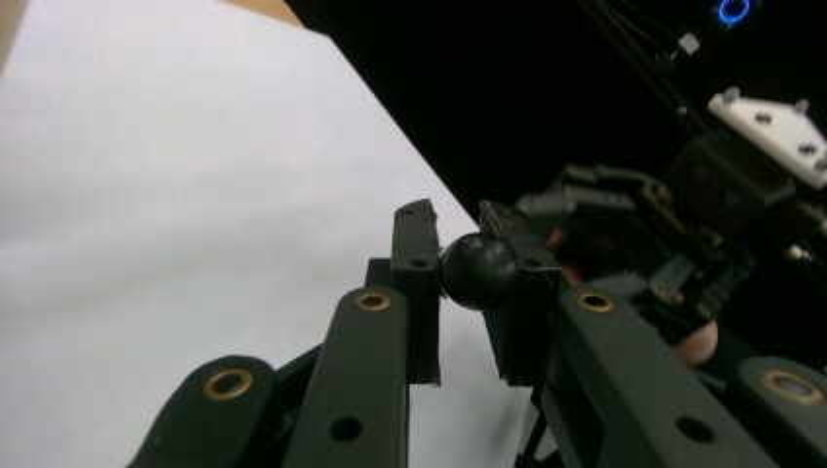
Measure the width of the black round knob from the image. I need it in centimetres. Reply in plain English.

Around 1.5 centimeters, I'd say.

